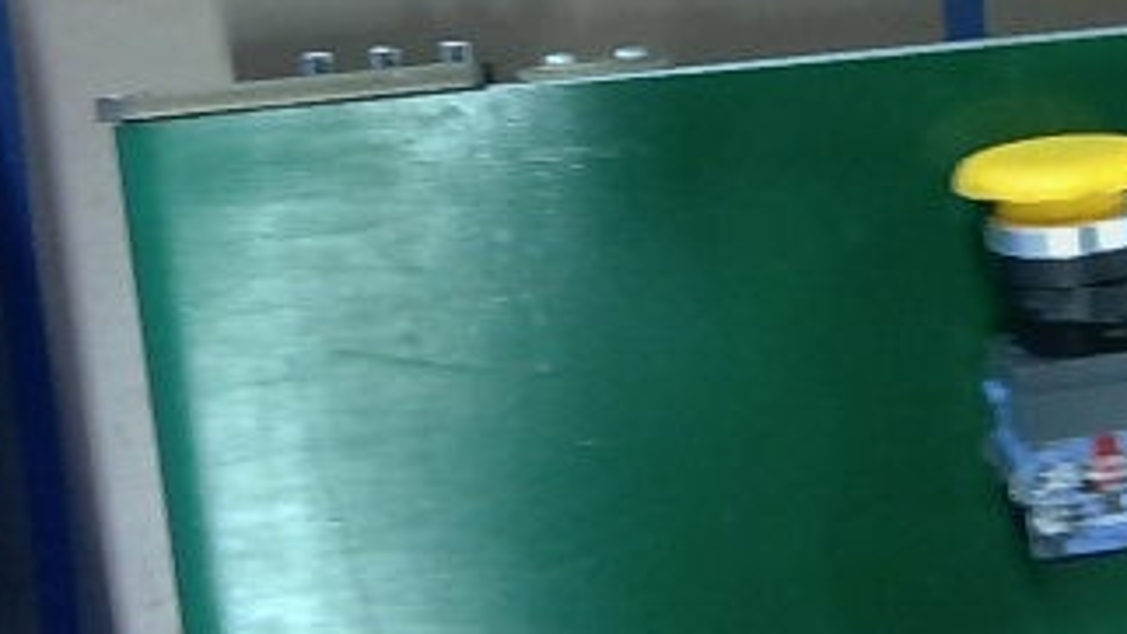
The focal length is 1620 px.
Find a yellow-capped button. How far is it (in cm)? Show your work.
Position in the image: (1076, 176)
Edge pixels: (1060, 134), (1060, 222)
Span in pixels = 222 - 134 = 88 px
Real span ~ 1.8 cm
Depth = focal length * real span / span in pixels = 1620 * 1.8 / 88 = 33.1 cm
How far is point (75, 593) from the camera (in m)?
0.414
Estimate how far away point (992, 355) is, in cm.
33.6
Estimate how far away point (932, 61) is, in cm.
33.0
